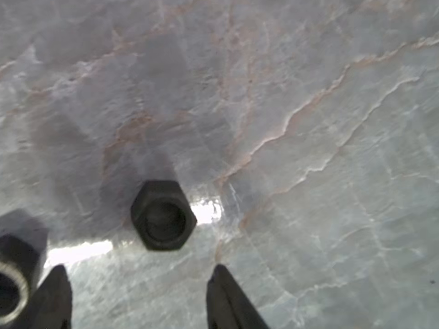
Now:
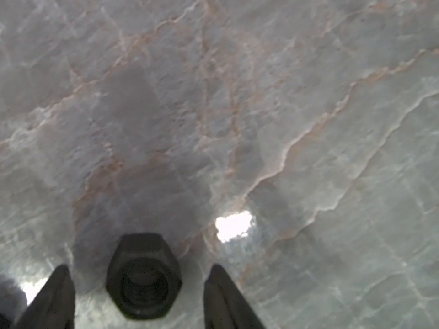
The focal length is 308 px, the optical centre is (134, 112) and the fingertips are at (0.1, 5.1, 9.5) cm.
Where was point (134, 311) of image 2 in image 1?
[155, 243]
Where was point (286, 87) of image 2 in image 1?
[293, 64]
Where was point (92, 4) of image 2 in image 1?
out of view
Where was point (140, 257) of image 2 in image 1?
[163, 197]
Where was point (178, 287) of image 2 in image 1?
[192, 225]
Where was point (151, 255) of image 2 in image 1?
[174, 196]
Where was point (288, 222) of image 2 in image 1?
[284, 179]
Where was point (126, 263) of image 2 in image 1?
[152, 201]
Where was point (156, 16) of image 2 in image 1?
out of view
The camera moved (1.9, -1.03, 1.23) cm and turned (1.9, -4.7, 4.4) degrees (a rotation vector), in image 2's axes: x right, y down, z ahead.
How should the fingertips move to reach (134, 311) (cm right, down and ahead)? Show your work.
Match in image 1: (155, 243)
Lens distortion: small
With the camera's turn undone = (155, 243) rotated by (-1.9, 4.7, -4.4) degrees = (192, 254)
Shift in x = 192 - 134 = 58 px
Pixels from centre = 192 - 134 = 58 px
Depth = (focal length * move right - pixels from centre * move ahead) / shift = (308 * 1.9 - 58 * 1.23) / 58 = (585.2 - 71.34) / 58 = 513.86 / 58 = 8.9 cm
Right of the camera ≈ 0.0 cm
Down from the camera ≈ 5.4 cm
From the fingertips = (right, down, depth) - fingertips = (0.0, 5.4, 8.9) - (0.1, 5.1, 9.5) = (-0.1, 0.3, -0.6) cm
If I closed now, would that point be between the fingertips? yes
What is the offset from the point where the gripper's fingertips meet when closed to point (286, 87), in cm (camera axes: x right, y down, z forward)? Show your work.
Match in image 1: (293, 64)
Lens distortion: small
With the camera's turn undone = (293, 64) rotated by (-1.9, 4.7, -4.4) degrees = (321, 59)
Shift in x = 321 - 286 = 35 px
Pixels from centre = 321 - 134 = 187 px
Depth = (focal length * move right - pixels from centre * move ahead) / shift = (308 * 1.9 - 187 * 1.23) / 35 = (585.2 - 230.01) / 35 = 355.19 / 35 = 10.1 cm
Right of the camera = (x - centre x) * depth / focal length = (286 - 134) * 10.1 / 308 = 5.0 cm
Down from the camera = (y - centre y) * depth / focal length = (87 - 112) * 10.1 / 308 = -0.8 cm
From the fingertips = (right, down, depth) - fingertips = (5.0, -0.8, 10.1) - (0.1, 5.1, 9.5) = (4.9, -5.9, 0.6) cm
If I closed now, would that point be between the fingertips? no
